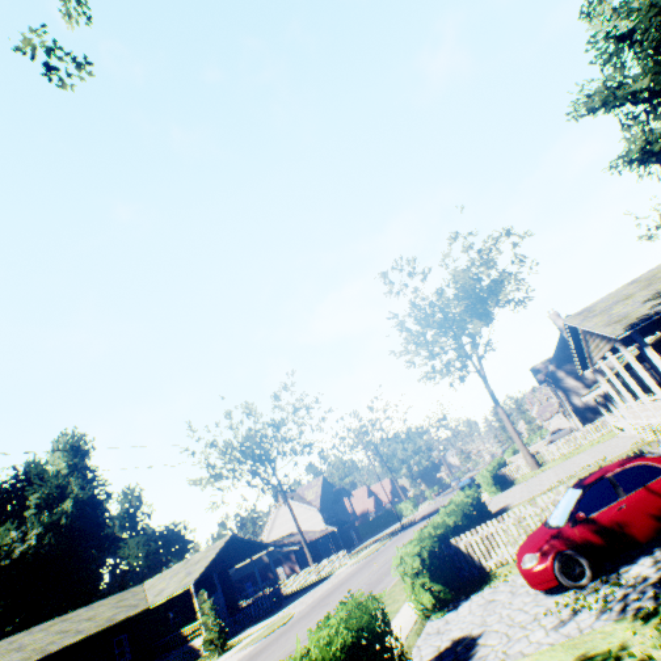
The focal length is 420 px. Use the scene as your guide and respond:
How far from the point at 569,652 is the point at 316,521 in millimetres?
59587

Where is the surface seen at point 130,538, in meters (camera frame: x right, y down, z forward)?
(-34.78, 36.22, 74.36)

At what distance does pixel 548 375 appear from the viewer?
4383cm

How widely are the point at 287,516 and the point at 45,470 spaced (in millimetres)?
32354

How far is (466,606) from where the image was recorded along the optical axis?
11.3 meters

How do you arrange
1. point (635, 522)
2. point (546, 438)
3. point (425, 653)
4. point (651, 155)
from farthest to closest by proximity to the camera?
point (546, 438), point (651, 155), point (425, 653), point (635, 522)

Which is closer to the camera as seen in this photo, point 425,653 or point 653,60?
point 425,653

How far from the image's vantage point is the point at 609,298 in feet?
61.9

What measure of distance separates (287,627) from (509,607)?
687 inches

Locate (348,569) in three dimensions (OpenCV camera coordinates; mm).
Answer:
(1519, 19933, 35203)

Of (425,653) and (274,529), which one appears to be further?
(274,529)

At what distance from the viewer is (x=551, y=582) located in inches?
349

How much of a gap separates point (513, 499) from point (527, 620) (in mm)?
19833

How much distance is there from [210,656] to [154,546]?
51902mm

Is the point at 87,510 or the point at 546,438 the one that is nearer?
the point at 87,510

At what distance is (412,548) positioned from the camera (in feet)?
41.9

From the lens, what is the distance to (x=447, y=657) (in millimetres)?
8783

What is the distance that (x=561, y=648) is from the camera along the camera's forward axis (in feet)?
22.6

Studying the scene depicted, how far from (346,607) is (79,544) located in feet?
171

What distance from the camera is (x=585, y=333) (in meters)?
20.1

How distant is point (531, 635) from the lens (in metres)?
7.83

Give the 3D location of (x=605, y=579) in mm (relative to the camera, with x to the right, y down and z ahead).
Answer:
(5508, 4972, 8354)

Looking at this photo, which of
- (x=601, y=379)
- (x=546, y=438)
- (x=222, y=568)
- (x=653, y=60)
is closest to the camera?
(x=601, y=379)
